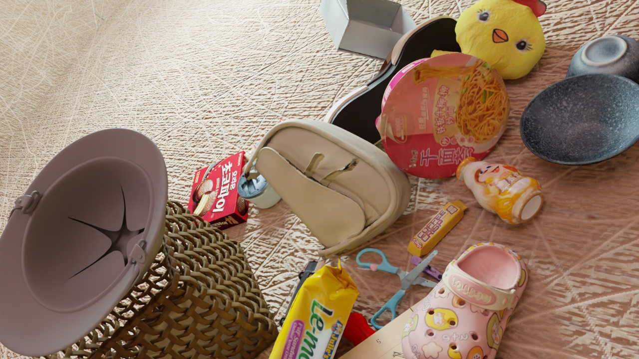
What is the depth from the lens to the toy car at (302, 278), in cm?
66.8
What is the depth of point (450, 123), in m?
0.61
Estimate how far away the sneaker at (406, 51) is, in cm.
78.6
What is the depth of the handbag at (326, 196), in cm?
66.4
